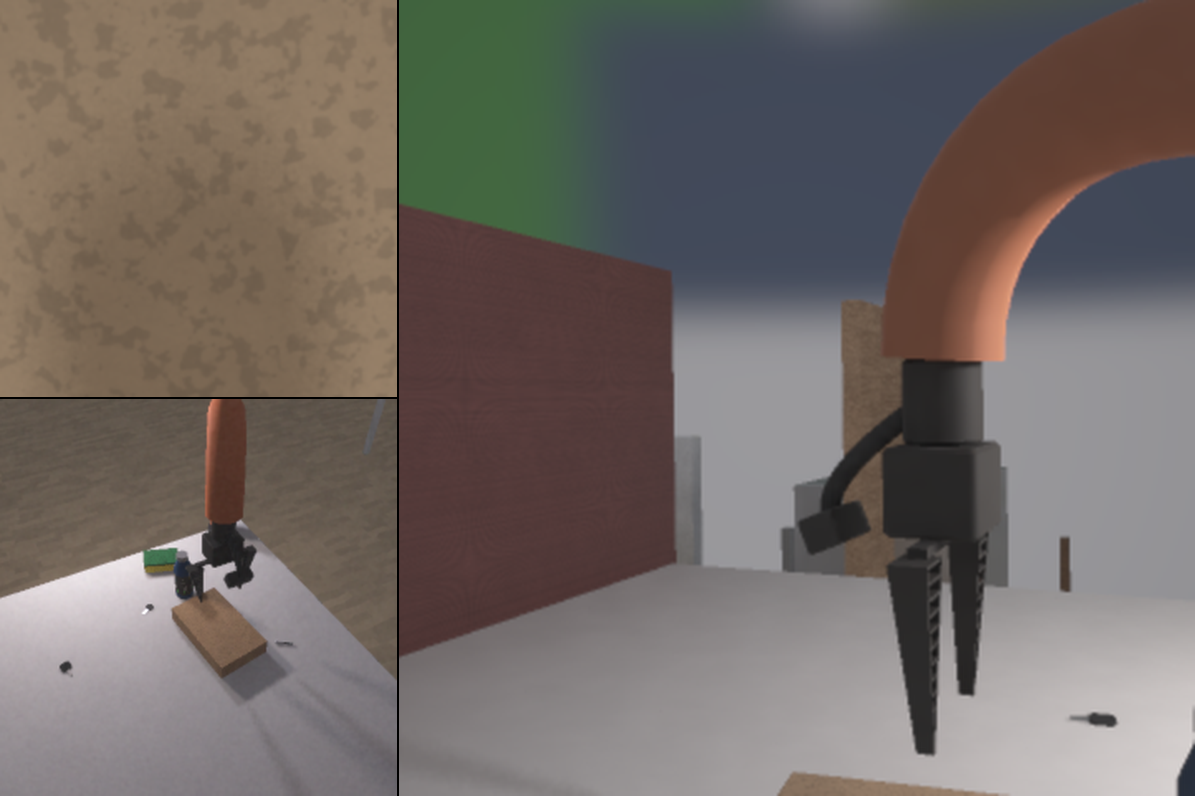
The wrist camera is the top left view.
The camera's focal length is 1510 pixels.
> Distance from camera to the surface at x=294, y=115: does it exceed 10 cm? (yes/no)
yes
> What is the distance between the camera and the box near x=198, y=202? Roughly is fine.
around 20 cm
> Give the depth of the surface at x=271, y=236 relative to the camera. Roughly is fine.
around 20 cm
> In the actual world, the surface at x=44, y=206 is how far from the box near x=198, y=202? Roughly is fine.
around 2 cm
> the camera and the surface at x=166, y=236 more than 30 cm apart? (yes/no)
no
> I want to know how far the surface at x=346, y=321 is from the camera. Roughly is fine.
around 21 cm
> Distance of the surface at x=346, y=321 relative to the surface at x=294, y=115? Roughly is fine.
around 3 cm
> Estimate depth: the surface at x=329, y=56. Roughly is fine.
around 19 cm
